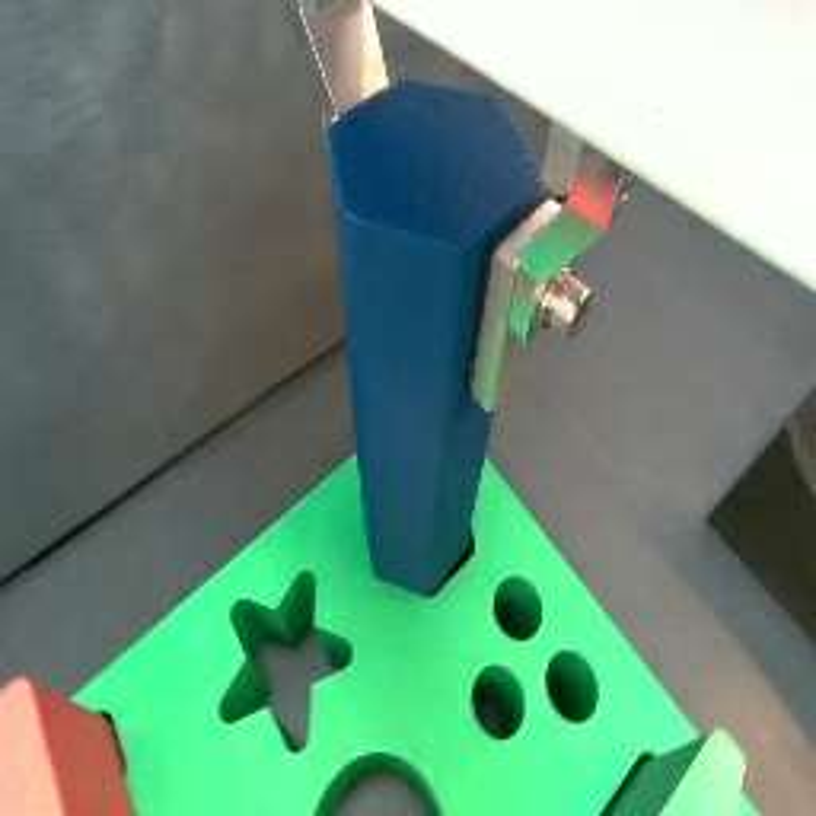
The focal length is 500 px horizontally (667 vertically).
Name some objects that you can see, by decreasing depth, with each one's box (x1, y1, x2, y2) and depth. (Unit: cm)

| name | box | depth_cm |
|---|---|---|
| black object | [711, 392, 816, 638] | 25.4 |
| green block | [76, 459, 695, 816] | 22.0 |
| red block | [0, 679, 134, 816] | 15.5 |
| green block | [609, 730, 746, 816] | 14.7 |

